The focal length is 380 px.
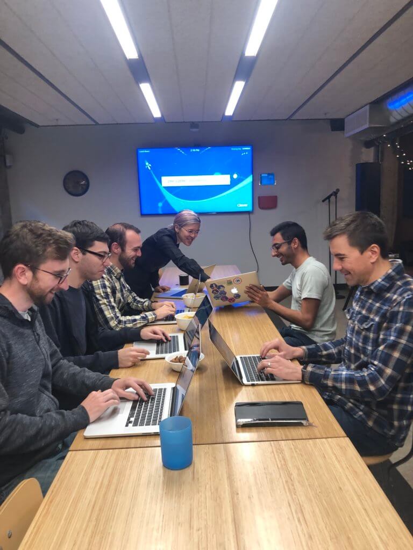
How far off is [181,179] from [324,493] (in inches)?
208

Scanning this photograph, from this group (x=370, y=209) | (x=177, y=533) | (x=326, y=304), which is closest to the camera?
(x=177, y=533)

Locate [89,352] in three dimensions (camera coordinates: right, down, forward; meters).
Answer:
(-0.68, 0.45, 2.19)

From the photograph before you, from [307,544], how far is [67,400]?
126 cm

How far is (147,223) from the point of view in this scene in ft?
19.3

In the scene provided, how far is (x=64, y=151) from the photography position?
18.5 feet

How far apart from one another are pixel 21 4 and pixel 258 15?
4.54 feet

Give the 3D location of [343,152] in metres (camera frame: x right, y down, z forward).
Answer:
(2.11, -1.89, 5.82)

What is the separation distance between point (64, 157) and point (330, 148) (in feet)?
13.2

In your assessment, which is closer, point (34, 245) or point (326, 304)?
point (34, 245)

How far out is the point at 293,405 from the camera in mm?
1263

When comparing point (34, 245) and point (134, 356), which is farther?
point (134, 356)

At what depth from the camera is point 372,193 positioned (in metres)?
5.55

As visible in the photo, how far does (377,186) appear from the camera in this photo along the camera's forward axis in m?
5.58

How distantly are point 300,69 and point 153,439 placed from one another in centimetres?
329

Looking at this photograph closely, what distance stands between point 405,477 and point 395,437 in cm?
86

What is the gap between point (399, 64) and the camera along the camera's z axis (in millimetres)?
3295

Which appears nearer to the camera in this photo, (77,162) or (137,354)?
(137,354)

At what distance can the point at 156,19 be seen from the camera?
2354 mm

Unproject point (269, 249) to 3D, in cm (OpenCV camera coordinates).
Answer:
(100, -40, 598)

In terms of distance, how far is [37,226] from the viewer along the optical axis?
1.39 m

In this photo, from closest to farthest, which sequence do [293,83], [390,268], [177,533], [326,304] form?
[177,533]
[390,268]
[326,304]
[293,83]

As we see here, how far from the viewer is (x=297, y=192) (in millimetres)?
5883
